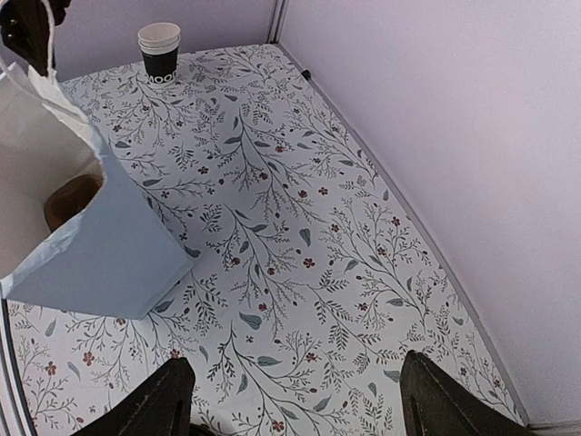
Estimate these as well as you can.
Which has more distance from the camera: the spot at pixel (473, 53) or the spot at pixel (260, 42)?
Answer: The spot at pixel (260, 42).
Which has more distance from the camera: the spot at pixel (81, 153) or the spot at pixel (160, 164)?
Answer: The spot at pixel (160, 164).
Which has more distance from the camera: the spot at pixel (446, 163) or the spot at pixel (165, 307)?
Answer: The spot at pixel (446, 163).
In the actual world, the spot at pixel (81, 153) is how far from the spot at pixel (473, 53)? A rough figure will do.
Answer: About 578 millimeters.
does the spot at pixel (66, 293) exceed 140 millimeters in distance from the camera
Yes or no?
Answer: Yes.
